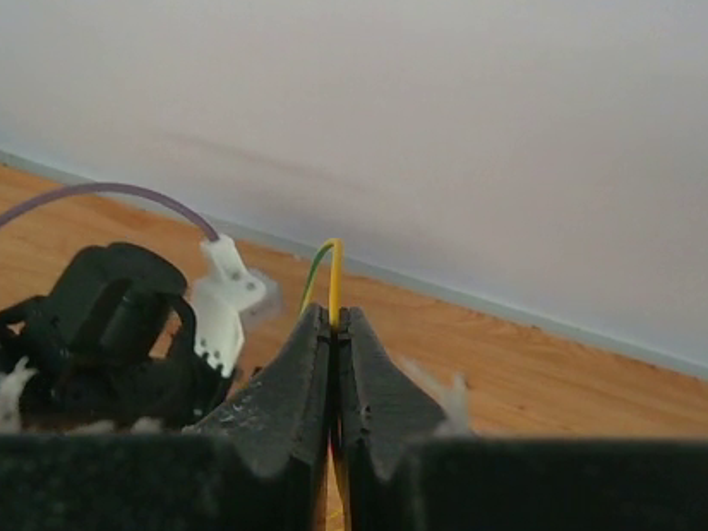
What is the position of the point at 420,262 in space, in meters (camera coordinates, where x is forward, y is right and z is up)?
(0.748, 0.074, 0.003)

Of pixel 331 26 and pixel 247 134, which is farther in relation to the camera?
pixel 247 134

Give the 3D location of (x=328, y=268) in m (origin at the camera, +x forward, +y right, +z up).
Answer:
(0.766, -0.030, -0.002)

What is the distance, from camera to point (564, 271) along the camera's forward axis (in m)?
0.672

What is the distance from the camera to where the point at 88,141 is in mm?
824

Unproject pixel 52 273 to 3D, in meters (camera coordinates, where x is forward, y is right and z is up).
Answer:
(0.765, -0.350, -0.009)

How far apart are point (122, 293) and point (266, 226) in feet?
1.345

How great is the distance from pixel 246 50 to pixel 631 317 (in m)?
0.466

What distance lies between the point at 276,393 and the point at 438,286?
2.171ft

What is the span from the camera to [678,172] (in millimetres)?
541

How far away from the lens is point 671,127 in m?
0.514

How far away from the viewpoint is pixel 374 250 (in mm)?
764

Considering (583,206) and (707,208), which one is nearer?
(707,208)

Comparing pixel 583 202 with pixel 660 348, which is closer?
pixel 583 202

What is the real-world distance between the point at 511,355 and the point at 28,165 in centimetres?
68.1

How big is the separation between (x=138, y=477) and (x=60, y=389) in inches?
15.85

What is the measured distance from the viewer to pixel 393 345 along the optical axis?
27.62 inches

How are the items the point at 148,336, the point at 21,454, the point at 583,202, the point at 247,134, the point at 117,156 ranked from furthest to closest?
the point at 117,156 > the point at 247,134 > the point at 583,202 > the point at 148,336 > the point at 21,454

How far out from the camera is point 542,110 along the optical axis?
546 mm

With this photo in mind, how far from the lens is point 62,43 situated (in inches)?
27.89

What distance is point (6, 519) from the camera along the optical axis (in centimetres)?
3.2

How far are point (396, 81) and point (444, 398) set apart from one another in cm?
30.7

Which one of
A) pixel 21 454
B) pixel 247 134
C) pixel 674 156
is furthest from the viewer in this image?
pixel 247 134
